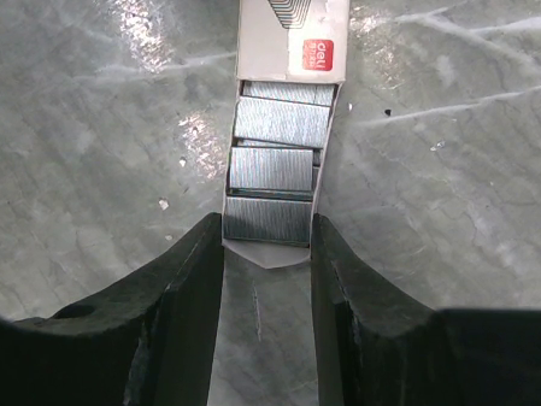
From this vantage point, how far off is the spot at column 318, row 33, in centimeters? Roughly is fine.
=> 14 centimeters, roughly.
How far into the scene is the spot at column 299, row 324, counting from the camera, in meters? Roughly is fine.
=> The spot at column 299, row 324 sits about 0.16 meters away.
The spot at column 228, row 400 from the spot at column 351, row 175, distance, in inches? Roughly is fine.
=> It comes to 3 inches.
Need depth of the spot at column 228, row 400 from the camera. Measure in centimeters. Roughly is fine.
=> It's about 17 centimeters away.
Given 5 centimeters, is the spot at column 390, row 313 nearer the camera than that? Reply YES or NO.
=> NO
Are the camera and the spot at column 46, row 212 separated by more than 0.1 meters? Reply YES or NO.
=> YES
